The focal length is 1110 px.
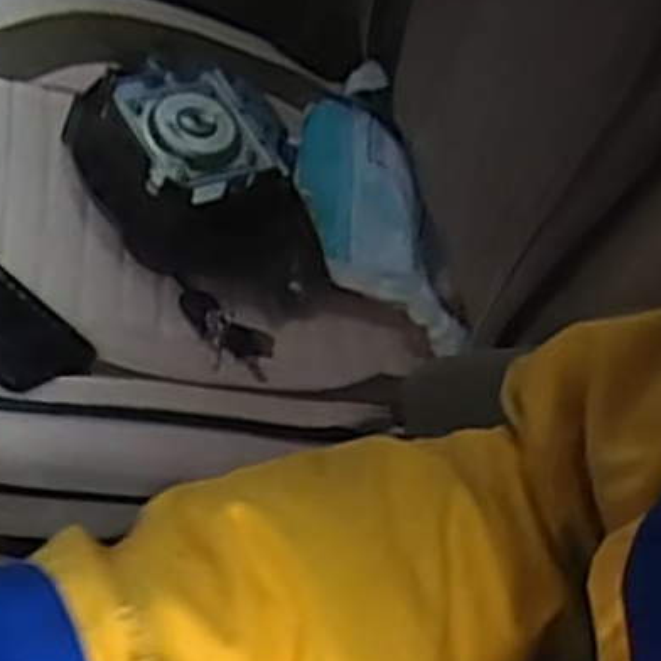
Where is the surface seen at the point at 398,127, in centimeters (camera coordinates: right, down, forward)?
(6.1, -18.4, 108.7)

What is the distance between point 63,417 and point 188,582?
0.45 m

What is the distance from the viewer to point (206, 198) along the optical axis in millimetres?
878

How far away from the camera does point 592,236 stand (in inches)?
27.02

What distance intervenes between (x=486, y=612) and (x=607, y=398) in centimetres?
7.8

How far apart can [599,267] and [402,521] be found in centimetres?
40.0

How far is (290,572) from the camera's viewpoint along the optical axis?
1.016 feet

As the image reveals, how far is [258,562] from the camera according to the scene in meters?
0.31

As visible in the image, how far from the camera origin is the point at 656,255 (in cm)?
69.5

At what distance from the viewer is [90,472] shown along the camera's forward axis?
726 mm

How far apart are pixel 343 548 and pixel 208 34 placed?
2.632 feet

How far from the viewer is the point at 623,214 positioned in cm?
67.5

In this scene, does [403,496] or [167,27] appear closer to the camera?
[403,496]

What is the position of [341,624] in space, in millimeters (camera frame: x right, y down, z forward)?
(3, 84, 311)

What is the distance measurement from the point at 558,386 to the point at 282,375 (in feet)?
1.60

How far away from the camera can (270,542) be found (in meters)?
0.31

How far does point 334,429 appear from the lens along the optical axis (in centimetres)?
79.5

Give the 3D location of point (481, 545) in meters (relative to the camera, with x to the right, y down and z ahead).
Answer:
(0.046, 0.066, 0.339)
